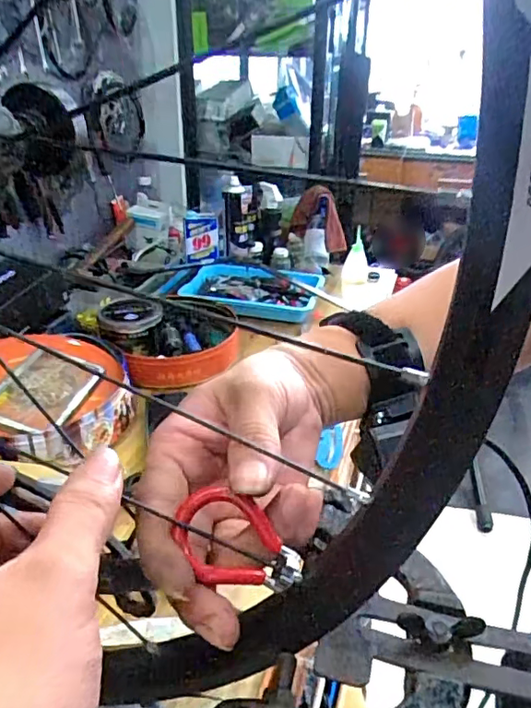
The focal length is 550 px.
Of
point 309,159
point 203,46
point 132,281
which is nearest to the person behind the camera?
point 132,281

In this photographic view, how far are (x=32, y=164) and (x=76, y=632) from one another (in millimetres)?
1198

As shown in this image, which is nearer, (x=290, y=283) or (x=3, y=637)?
(x=3, y=637)

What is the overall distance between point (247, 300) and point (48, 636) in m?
1.145

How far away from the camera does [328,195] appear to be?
1.568 meters

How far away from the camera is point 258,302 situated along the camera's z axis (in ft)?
4.172

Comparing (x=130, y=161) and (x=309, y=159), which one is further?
(x=309, y=159)

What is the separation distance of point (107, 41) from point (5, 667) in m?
1.311

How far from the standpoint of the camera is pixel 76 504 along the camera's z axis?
7.22 inches

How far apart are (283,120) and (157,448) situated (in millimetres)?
1509

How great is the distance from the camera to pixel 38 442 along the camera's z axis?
77.6 centimetres

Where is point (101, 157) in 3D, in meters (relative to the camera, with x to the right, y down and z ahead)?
(-0.412, -0.495, 1.373)

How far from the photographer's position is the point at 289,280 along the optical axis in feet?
4.425

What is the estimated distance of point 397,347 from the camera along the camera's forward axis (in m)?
0.326

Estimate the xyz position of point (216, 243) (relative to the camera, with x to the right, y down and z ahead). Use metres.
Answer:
(-0.130, -0.291, 1.442)

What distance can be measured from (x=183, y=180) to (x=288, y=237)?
1.178 feet

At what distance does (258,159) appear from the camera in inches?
65.59

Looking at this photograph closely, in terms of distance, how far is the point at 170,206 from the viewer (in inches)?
59.81

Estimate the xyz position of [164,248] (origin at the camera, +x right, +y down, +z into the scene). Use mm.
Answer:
(-255, -266, 1377)

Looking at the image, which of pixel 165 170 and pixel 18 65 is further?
pixel 165 170

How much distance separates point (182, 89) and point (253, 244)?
16.29 inches

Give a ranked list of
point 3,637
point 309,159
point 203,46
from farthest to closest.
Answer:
point 309,159, point 203,46, point 3,637

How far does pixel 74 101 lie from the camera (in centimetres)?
121.9
